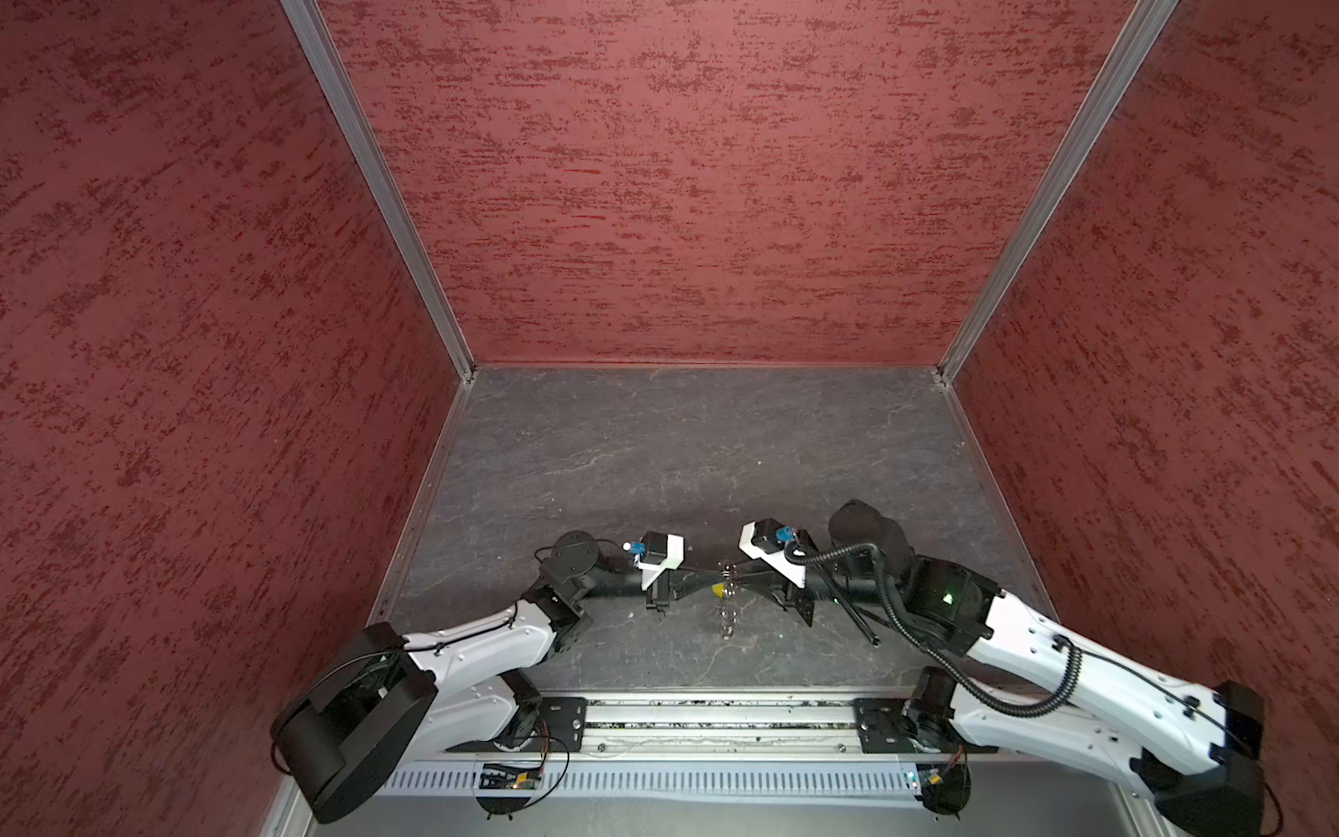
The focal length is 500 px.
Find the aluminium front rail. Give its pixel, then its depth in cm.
(832, 722), 76.6 cm
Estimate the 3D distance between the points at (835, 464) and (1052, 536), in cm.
40.2
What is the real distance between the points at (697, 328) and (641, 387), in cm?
19.2
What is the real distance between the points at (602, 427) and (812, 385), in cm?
50.9
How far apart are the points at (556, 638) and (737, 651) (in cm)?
34.1
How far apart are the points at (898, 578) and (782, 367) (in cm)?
78.3
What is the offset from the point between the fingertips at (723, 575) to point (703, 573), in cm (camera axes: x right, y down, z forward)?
-2.8, -0.7, -1.6
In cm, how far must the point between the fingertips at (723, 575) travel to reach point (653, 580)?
10.4
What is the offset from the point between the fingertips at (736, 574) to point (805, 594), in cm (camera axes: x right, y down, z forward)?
7.4, 0.0, -7.7
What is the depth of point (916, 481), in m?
1.039
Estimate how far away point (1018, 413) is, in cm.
102.5
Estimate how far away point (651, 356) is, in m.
1.261
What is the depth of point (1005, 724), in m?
0.581
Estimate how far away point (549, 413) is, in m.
1.144
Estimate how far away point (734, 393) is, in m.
1.192
